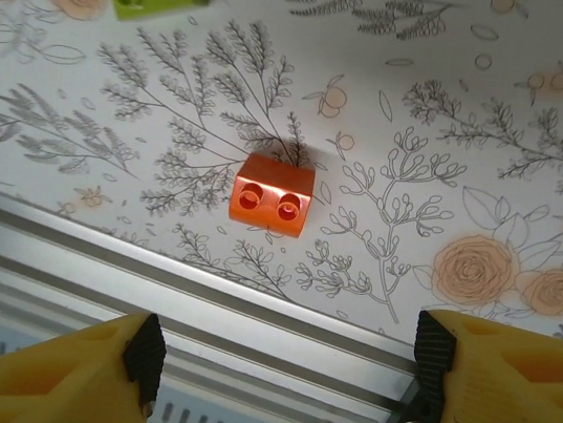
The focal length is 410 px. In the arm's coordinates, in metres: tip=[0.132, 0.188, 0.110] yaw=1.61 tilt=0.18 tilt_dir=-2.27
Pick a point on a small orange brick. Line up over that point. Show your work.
Small orange brick: pixel (274, 196)
Going straight down, the gripper lands at: (311, 206)
Offset right in the image ≈ -0.015 m
Offset up in the image ≈ 0.004 m
Image right, in the arm's axes = (cos(yaw), sin(yaw)) = (cos(1.61), sin(1.61)) = (-0.039, 0.999)
Image up, in the arm's axes = (-sin(yaw), cos(yaw)) = (-0.999, -0.039)
Move = offset right × image right + offset up × image up = -0.015 × (-0.039, 0.999) + 0.004 × (-0.999, -0.039) = (-0.003, -0.015) m
New position = tip + move = (0.132, 0.188) + (-0.003, -0.015) = (0.129, 0.173) m
Length of the move = √((-0.003)² + (-0.015)²) = 0.015 m
Lined up before the move (within 0.02 m)? 0.015 < 0.02, so yes
